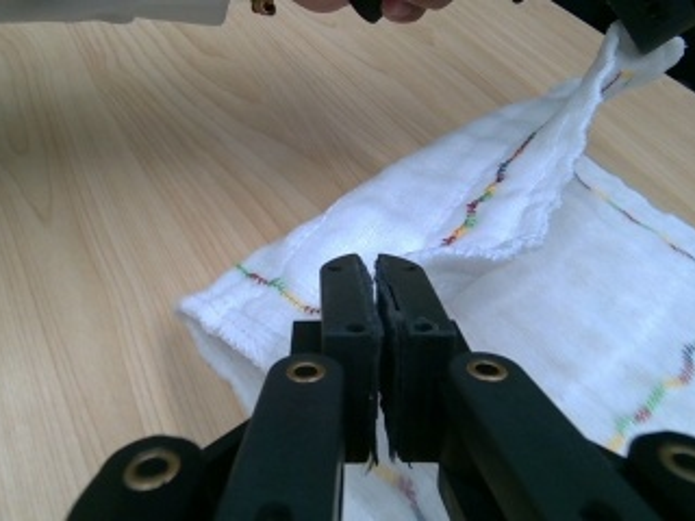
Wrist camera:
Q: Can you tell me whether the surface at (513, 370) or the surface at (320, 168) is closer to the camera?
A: the surface at (513, 370)
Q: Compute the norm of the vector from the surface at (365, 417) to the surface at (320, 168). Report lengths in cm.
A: 19.9 centimeters
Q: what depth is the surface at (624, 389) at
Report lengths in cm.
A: 20.9 centimeters
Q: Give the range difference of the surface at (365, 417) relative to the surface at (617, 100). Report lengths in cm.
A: -29.2 centimeters
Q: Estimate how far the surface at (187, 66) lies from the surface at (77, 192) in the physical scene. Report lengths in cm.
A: 12.1 centimeters
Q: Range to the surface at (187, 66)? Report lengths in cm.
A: 29.4 centimeters
